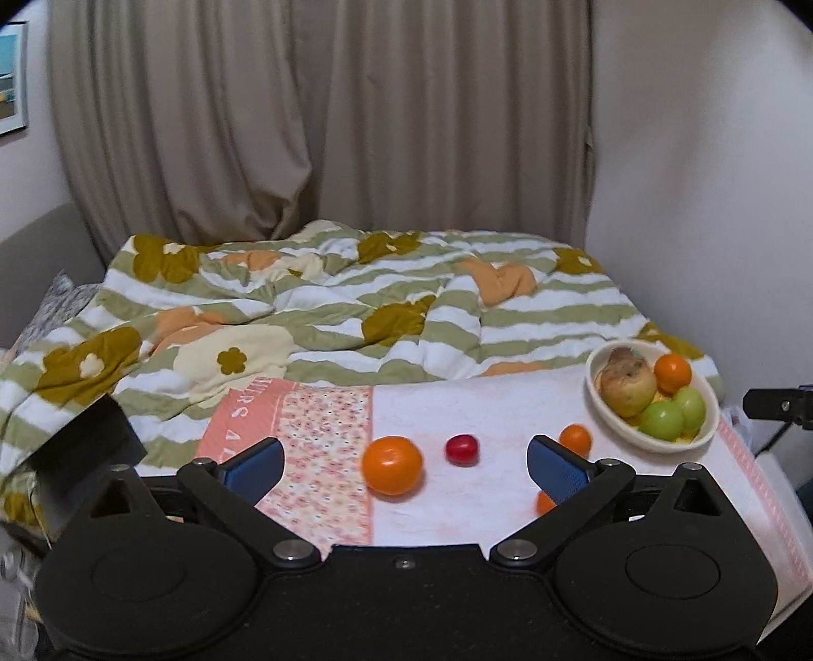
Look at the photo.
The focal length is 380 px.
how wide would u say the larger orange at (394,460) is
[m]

About 0.055 metres, judging by the image.

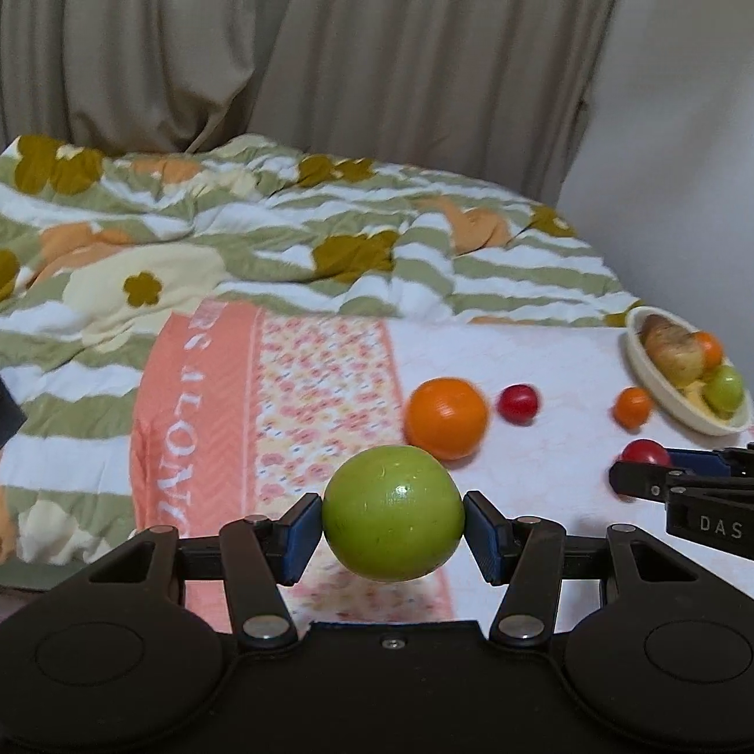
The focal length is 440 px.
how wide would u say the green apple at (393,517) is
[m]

About 0.046 metres, judging by the image.

